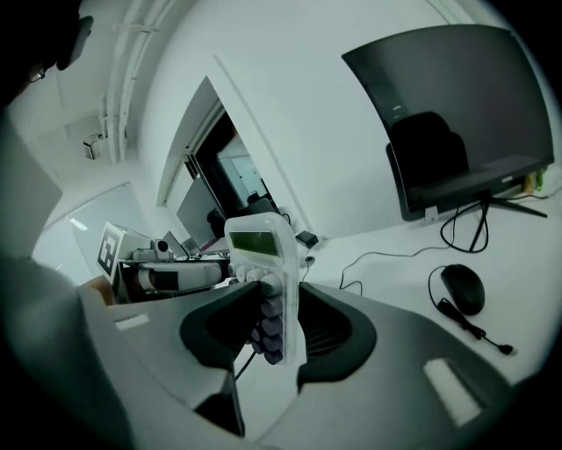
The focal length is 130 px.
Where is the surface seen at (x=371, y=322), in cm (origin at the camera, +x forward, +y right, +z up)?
(4.9, 4.4, -5.0)

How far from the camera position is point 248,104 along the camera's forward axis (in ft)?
1.521

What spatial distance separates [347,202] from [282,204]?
10.83 inches

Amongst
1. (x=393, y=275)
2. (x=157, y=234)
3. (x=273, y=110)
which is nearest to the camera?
(x=393, y=275)

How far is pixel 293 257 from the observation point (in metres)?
0.098

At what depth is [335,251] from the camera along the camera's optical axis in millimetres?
424

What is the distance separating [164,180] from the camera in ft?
3.986

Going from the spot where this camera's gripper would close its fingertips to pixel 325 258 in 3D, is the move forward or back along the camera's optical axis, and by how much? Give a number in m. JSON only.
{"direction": "forward", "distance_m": 0.313}

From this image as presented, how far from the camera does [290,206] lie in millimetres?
583

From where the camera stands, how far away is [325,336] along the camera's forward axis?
6.6 centimetres

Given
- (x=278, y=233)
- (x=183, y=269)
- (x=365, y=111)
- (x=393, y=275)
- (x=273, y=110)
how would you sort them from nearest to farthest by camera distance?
(x=278, y=233), (x=183, y=269), (x=393, y=275), (x=365, y=111), (x=273, y=110)

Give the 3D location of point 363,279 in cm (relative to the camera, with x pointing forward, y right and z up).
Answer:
(27.8, 19.7, -14.0)

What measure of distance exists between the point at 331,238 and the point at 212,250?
703 mm

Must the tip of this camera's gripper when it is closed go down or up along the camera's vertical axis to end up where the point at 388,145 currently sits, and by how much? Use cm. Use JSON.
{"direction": "up", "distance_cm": 24.5}

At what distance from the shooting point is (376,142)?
1.145ft

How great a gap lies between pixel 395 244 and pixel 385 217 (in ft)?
0.441

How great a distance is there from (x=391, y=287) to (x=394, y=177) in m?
0.280

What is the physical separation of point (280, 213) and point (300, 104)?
1.509 ft

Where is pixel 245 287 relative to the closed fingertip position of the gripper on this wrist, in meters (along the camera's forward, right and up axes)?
(-0.018, -0.019, 0.005)

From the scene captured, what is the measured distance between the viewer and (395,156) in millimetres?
207

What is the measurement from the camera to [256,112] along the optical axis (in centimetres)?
47.1

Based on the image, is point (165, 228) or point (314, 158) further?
point (165, 228)

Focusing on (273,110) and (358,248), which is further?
(273,110)

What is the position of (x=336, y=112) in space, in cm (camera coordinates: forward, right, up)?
(36.3, 19.0, 37.5)

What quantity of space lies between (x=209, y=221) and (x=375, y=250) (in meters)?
0.669

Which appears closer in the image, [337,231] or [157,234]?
[337,231]

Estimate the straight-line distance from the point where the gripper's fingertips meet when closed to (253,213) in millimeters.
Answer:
517
